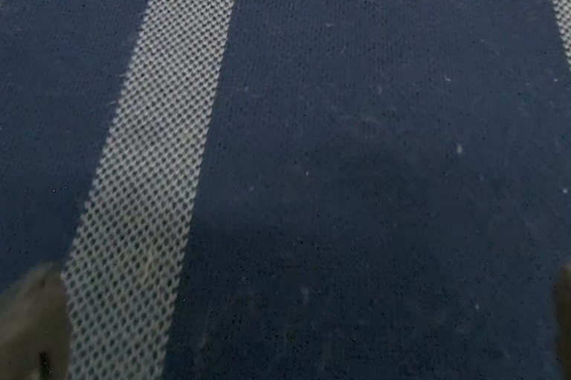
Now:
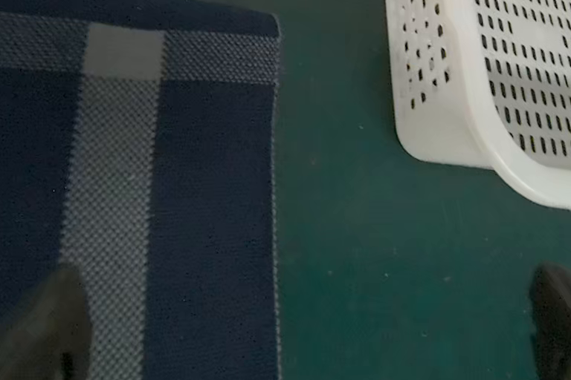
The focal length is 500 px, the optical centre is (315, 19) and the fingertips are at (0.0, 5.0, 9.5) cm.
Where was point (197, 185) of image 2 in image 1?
out of view
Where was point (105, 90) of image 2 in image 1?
out of view
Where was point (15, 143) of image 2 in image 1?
[502, 5]
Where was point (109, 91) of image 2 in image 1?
out of view
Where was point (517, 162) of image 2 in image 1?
out of view
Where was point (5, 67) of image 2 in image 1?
out of view
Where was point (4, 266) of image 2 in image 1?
[528, 113]
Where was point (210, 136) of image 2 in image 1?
out of view
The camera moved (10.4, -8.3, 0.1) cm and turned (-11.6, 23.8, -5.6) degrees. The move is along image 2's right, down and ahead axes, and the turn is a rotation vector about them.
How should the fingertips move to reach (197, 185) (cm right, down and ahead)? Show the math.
In image 1: out of view, so can't triangulate
Depth ≈ 21.0 cm
Right of the camera ≈ -5.0 cm
Down from the camera ≈ 6.5 cm
Offset = (right, down, depth) - fingertips = (-5.0, 6.5, 21.0) - (0.0, 5.0, 9.5) = (-5.0, 1.5, 11.5) cm
Is that point where the fingertips would close? no
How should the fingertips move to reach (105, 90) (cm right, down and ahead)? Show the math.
In image 1: out of view, so can't triangulate
Depth ≈ 20.6 cm
Right of the camera ≈ -8.7 cm
Down from the camera ≈ 2.7 cm
Offset = (right, down, depth) - fingertips = (-8.7, 2.7, 20.6) - (0.0, 5.0, 9.5) = (-8.7, -2.3, 11.1) cm
Is that point where the fingertips would close? no
